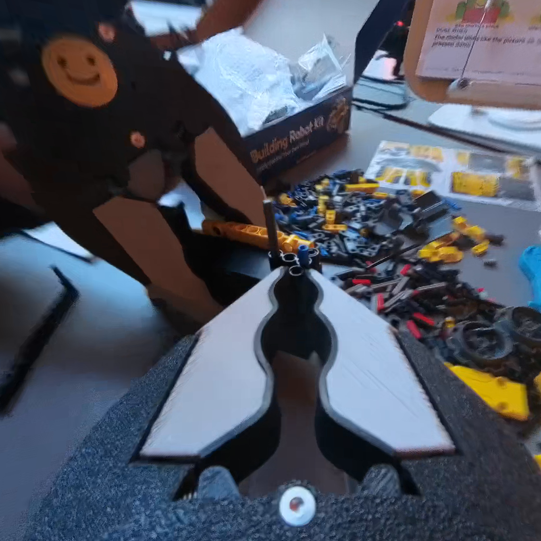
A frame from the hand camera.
Q: How far is the surface at (x=430, y=152) beyond the surface at (x=381, y=226) as seen from the camera?
A: 4.6 inches
Q: How much farther than the surface at (x=113, y=464) is the surface at (x=337, y=342) from the camera?
A: 1.1 inches
Q: Need depth of the surface at (x=44, y=73) from the camera.
A: 5.7 inches
Q: If you measured from the camera, would the surface at (x=199, y=33) or the surface at (x=0, y=88) be closer?
A: The surface at (x=0, y=88)
Q: The surface at (x=0, y=88) to the surface at (x=199, y=33), how far?
A: 22.5 inches
